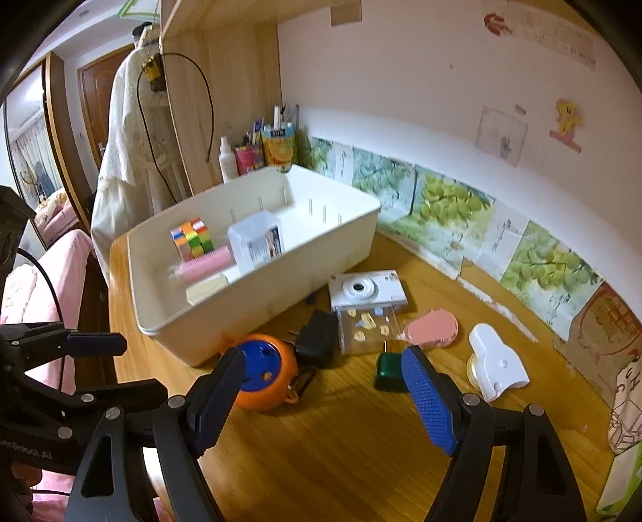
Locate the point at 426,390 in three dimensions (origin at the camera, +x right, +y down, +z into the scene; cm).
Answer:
(4.0, 4.2, 8.6)

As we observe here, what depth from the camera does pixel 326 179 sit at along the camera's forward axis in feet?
1.193

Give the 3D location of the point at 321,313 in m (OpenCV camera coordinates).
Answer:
(-0.004, 0.032, 0.265)

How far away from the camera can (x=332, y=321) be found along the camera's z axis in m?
0.257

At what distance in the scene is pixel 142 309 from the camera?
0.205 m

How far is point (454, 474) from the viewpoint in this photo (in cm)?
4.3

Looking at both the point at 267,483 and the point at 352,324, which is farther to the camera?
the point at 352,324

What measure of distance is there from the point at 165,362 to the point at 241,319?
0.395 ft

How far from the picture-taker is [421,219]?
0.433 metres

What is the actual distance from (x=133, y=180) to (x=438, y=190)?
2.284 ft

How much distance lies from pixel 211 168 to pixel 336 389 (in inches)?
22.84

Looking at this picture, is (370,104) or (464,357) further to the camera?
(370,104)

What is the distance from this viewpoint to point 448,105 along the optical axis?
0.268 metres

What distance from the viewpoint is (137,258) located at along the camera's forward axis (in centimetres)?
29.0

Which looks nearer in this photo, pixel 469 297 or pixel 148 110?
pixel 469 297

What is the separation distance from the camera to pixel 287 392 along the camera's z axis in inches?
7.93

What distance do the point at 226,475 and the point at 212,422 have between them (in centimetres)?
16.3
